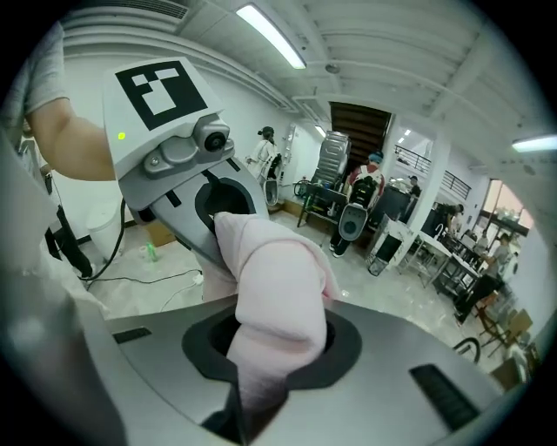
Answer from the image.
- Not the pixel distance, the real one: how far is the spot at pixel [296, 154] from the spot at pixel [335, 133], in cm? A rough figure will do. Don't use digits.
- Two hundred twenty-seven centimetres
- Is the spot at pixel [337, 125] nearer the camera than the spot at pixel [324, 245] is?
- No
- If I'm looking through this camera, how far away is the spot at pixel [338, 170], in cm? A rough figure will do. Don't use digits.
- Two hundred forty-three centimetres
